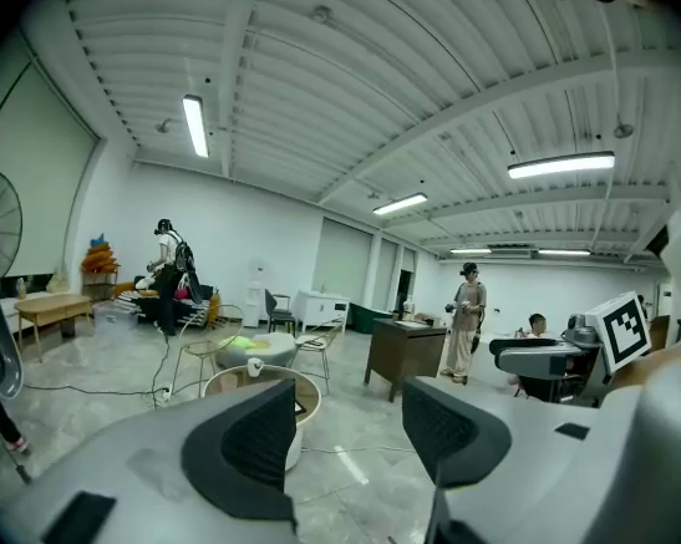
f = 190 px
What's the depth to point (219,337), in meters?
2.368 m from the camera.
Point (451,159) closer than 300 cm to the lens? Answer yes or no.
yes
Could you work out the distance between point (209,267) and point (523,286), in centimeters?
It's about 738.2 cm.
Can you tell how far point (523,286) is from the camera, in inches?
Roughly 150.6 in.
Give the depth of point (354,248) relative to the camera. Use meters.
Roughly 4.732 m from the viewpoint.
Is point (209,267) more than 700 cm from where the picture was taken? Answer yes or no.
no
